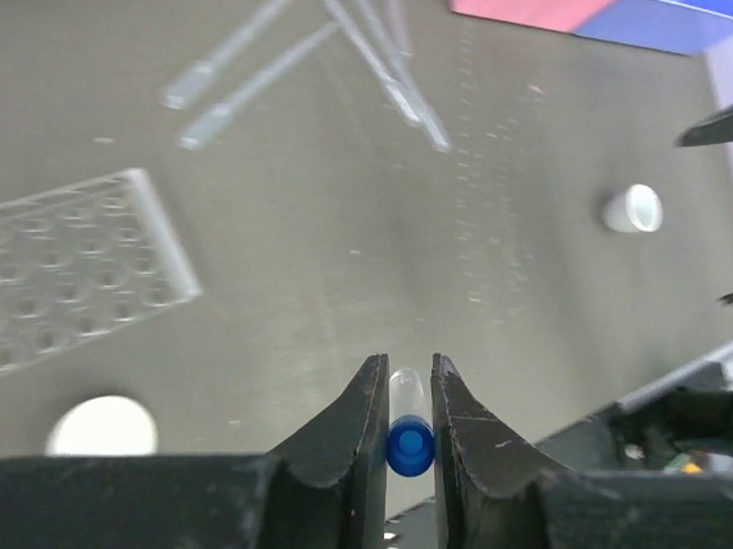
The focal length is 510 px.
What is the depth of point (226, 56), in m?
0.337
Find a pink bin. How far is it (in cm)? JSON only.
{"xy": [551, 8], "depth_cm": 46.1}
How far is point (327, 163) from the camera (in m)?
0.368
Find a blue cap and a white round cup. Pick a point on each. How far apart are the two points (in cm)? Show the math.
Blue cap: at (411, 447), depth ≈ 11.9 cm
White round cup: at (635, 210), depth ≈ 49.4 cm
Gap across the image ≈ 25.2 cm
Depth gap = 49.4 − 11.9 = 37.5 cm
Distance = √(gap across the image² + depth gap²) = √(25.2² + 37.5²) = 45.2 cm
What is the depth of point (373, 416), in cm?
9.7
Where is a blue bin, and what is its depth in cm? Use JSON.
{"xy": [668, 20], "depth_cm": 52.3}
